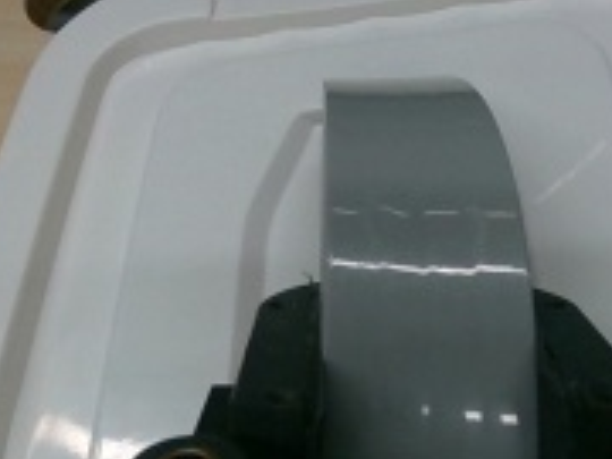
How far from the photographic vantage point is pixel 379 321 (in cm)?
9.3

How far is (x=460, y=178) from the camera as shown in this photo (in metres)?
0.115

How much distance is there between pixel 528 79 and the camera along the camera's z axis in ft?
0.701

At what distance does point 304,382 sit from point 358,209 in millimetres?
36

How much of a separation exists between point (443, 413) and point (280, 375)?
2.1 cm

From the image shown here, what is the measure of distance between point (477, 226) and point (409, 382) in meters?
0.027

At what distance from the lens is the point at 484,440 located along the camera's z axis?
86 mm

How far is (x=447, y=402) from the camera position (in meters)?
0.088

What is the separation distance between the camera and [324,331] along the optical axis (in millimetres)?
93

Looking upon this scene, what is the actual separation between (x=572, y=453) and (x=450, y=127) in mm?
71

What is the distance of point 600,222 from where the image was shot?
185mm

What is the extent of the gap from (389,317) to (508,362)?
0.62 inches

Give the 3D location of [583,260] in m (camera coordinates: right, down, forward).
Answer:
(0.069, 0.008, 0.179)

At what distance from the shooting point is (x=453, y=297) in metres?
0.094

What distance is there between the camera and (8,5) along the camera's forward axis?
0.971ft

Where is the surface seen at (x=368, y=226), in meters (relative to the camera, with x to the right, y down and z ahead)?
(0.009, 0.000, 0.107)

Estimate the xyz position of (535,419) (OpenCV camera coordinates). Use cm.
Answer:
(2.8, 2.3, 8.6)
